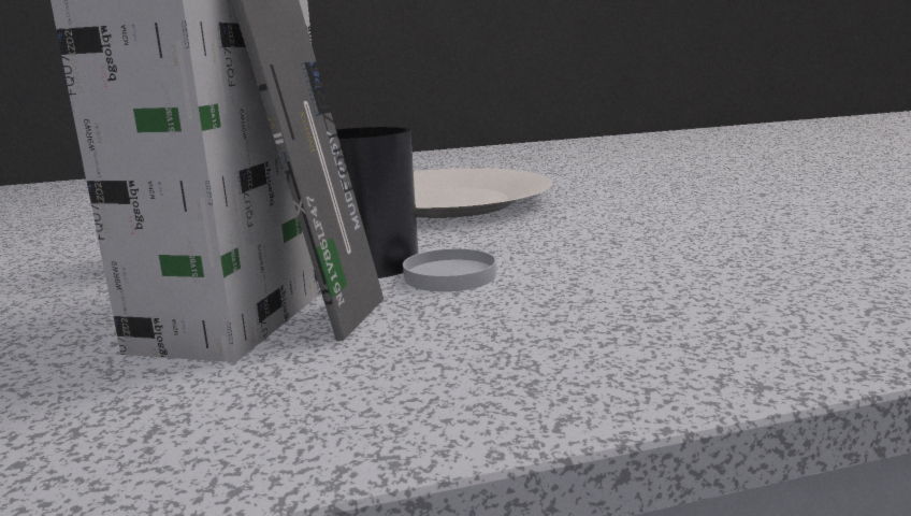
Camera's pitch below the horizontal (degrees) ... 17
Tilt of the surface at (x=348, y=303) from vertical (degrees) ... 12
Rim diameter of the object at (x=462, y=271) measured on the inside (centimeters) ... 5.7
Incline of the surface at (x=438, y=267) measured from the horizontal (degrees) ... 0
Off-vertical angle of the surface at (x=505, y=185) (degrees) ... 69
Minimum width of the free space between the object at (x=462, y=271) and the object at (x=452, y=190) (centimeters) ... 9.5
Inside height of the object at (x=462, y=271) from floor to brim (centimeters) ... 0.7
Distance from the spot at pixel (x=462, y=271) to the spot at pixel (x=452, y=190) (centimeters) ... 26.0
